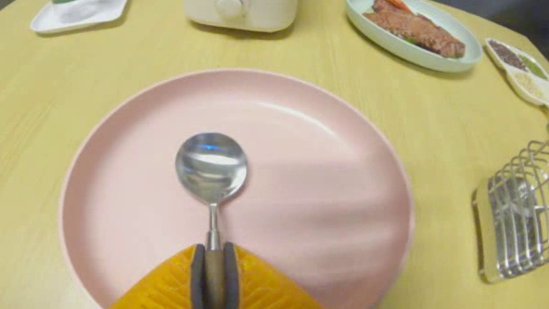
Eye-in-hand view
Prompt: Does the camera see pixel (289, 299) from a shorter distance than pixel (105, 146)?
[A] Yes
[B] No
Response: [A] Yes

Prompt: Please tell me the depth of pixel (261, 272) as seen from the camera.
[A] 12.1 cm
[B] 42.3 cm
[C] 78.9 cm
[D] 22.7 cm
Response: [A] 12.1 cm

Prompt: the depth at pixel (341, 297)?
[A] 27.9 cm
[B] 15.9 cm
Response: [B] 15.9 cm

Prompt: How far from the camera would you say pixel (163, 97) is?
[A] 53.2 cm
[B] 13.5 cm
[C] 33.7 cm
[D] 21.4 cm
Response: [D] 21.4 cm

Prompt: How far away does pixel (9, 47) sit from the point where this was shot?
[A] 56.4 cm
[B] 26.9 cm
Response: [B] 26.9 cm

